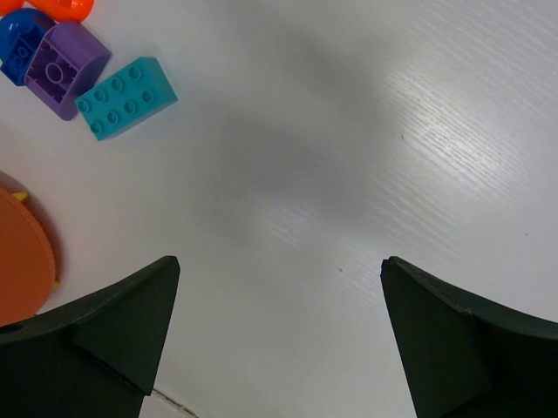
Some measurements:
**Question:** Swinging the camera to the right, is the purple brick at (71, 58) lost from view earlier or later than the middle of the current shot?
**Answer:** earlier

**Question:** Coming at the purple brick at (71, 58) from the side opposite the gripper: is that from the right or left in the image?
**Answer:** left

